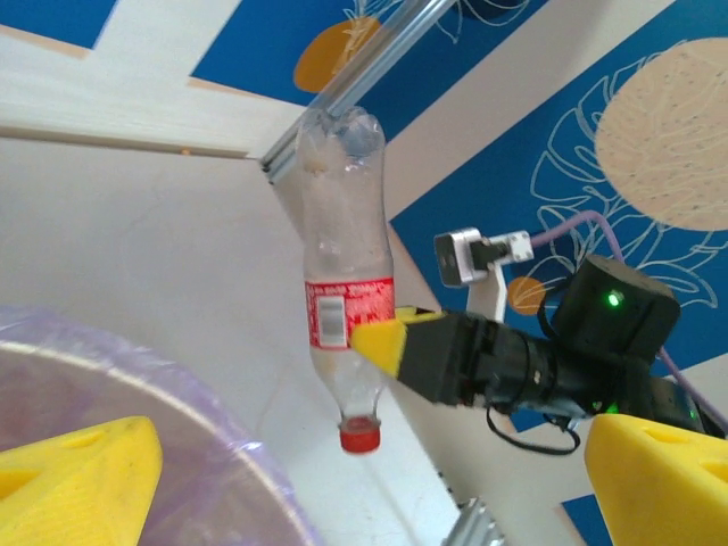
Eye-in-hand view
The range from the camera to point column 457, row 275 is 13.3 inches.
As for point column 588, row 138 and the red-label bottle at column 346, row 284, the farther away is point column 588, row 138.
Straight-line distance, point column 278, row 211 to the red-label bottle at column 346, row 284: 20.9 inches.
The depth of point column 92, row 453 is 3.0 inches.
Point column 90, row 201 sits 20.9 inches from the camera.
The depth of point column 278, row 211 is 31.3 inches.
